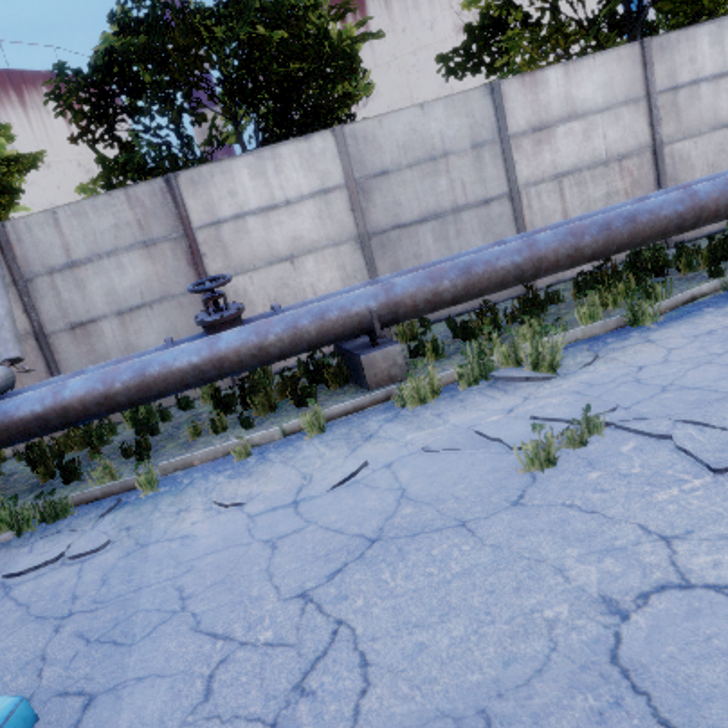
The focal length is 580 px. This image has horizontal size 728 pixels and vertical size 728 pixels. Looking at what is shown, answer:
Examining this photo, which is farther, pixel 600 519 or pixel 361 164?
pixel 361 164

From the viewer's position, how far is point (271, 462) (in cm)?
600

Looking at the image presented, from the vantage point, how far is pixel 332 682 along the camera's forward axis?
9.06ft

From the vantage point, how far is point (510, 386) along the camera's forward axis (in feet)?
21.4

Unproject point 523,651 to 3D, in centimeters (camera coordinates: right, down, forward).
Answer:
(73, 135, 274)

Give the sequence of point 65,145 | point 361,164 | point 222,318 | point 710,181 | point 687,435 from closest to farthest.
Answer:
point 687,435, point 222,318, point 710,181, point 361,164, point 65,145

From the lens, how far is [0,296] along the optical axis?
7996 mm

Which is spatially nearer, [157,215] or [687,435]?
[687,435]

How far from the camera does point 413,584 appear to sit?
3407 mm

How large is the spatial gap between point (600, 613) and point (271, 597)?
1880 millimetres

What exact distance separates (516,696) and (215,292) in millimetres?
6588

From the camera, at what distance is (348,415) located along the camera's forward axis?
22.7 feet

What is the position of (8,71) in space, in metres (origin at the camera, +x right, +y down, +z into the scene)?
(-41.70, -34.17, 64.58)

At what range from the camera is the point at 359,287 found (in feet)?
28.1

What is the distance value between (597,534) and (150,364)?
532 cm

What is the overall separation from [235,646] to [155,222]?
25.9 feet

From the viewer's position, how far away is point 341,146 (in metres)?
10.0

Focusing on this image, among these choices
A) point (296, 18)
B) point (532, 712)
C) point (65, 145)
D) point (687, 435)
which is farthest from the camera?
point (65, 145)

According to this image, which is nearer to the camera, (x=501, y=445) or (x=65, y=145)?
(x=501, y=445)

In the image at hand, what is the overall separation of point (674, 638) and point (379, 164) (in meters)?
9.06

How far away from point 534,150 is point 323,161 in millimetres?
3876

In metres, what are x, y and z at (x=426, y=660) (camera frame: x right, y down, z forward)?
(0.29, 1.45, 2.79)

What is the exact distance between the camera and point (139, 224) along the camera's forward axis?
934 centimetres
